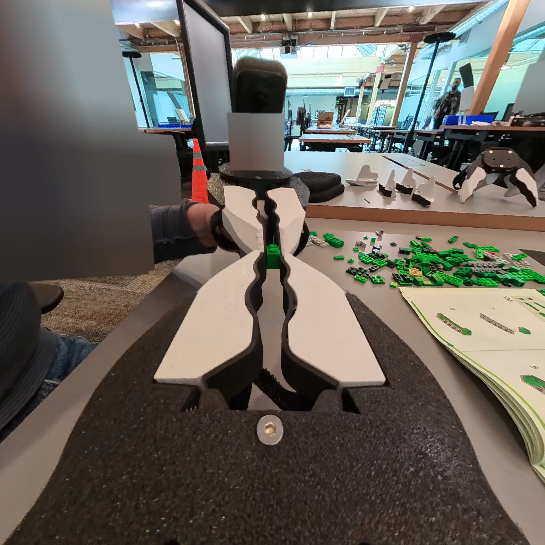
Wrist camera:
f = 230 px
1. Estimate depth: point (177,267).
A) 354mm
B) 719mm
A) 354mm
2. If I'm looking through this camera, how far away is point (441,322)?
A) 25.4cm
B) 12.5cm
A) 25.4cm
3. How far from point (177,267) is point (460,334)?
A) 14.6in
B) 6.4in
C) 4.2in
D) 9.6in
A) 14.6in
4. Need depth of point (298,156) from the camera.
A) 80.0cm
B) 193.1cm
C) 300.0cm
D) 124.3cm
D) 124.3cm
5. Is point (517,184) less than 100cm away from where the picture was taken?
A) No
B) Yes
B) Yes
